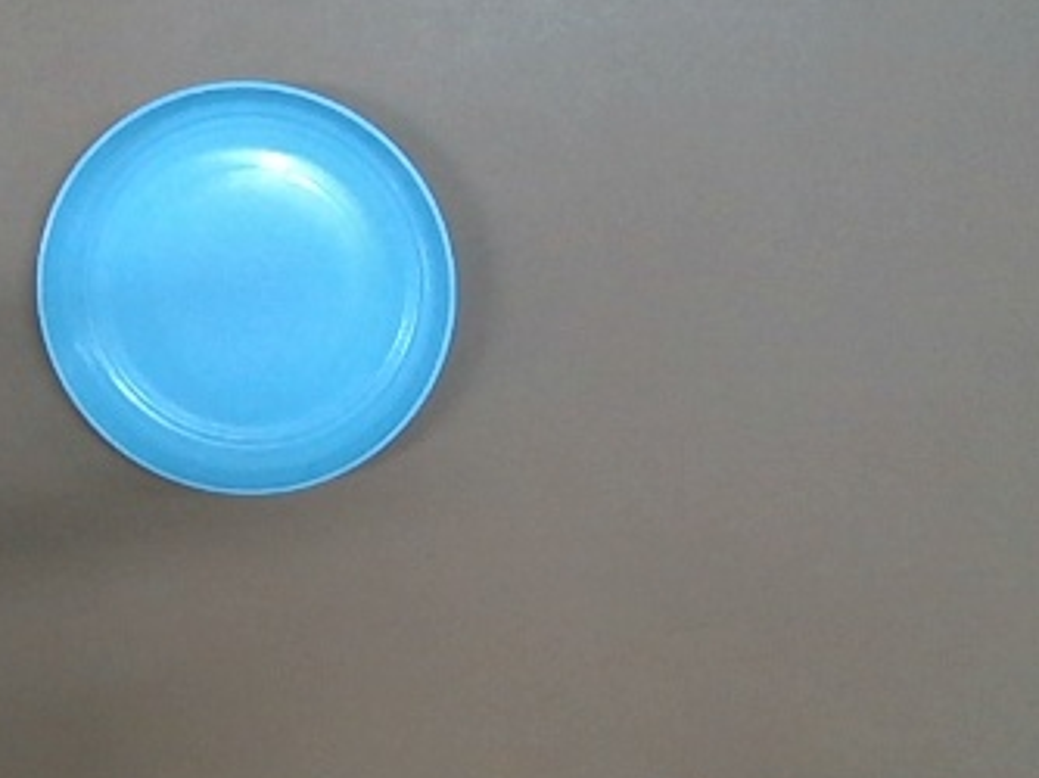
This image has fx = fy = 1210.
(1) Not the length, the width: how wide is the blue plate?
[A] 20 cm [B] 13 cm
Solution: [A]
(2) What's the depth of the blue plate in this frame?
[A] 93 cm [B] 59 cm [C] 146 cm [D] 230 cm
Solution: [B]
